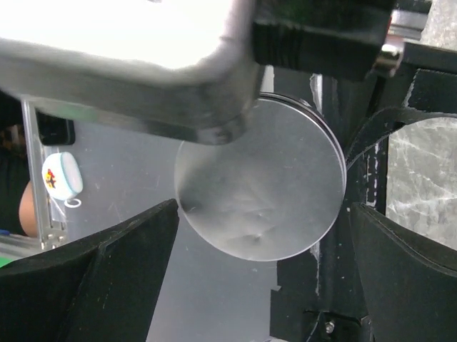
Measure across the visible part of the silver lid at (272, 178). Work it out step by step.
Physical size: about 8.1 cm
Endpoints: (193, 227), (335, 140)
Size in pixels = sqrt((335 - 193)^2 + (227 - 140)^2) = 167 px
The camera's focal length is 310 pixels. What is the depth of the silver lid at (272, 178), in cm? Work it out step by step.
Depth = focal length * physical size / size in pixels = 310 * 8.1 / 167 = 15.0 cm
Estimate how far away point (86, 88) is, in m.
0.041
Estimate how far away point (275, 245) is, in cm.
15.4
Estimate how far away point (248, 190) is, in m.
0.147
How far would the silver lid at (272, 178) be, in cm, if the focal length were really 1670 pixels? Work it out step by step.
Depth = focal length * physical size / size in pixels = 1670 * 8.1 / 167 = 81.0 cm
